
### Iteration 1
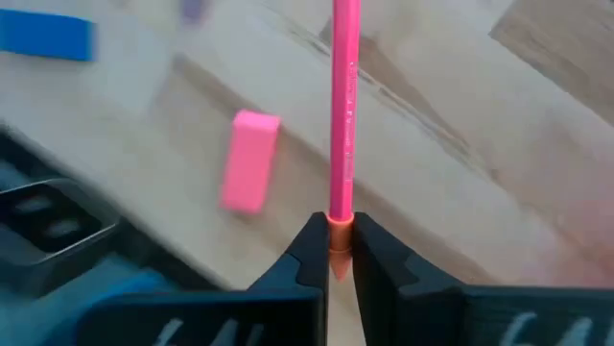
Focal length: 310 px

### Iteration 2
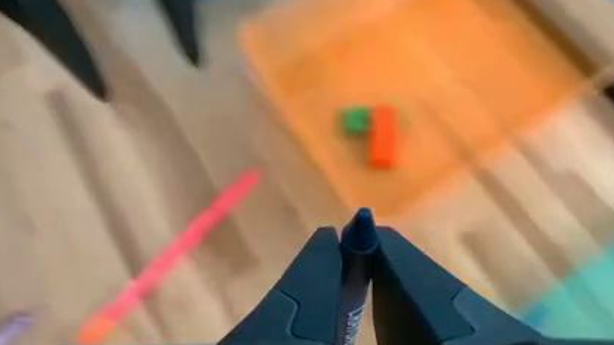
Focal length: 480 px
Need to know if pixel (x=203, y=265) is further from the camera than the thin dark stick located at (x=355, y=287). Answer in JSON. {"value": true}
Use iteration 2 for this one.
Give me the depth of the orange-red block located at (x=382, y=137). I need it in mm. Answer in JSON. {"value_mm": 380}
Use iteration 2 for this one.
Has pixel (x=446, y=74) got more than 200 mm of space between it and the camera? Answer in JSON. {"value": true}
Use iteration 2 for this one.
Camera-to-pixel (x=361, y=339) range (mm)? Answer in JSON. {"value_mm": 343}
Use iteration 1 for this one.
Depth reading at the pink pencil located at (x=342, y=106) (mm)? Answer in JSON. {"value_mm": 88}
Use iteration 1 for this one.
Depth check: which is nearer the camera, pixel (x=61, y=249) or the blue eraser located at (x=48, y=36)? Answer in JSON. {"value": "pixel (x=61, y=249)"}
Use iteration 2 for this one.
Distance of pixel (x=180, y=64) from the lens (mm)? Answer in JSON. {"value_mm": 424}
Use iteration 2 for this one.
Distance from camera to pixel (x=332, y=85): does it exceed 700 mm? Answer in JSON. {"value": false}
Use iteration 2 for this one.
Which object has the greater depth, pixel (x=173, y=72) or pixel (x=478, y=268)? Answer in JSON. {"value": "pixel (x=173, y=72)"}
